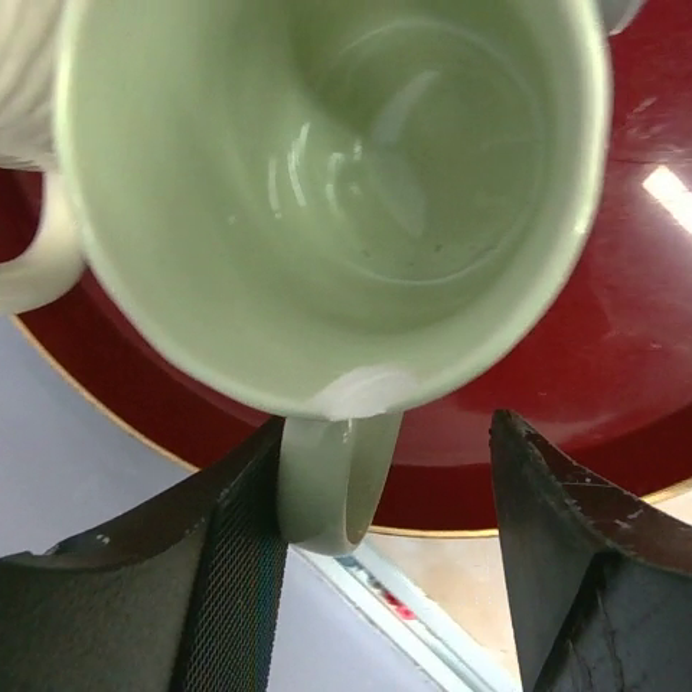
**How far must the end effector move forward until its tips are level with the pale green cup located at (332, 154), in centimetres? Leave out the unit.**
6.1

**Is the arm lined up on the pale green cup, give or take 2.1 cm? (Y/N)**
N.

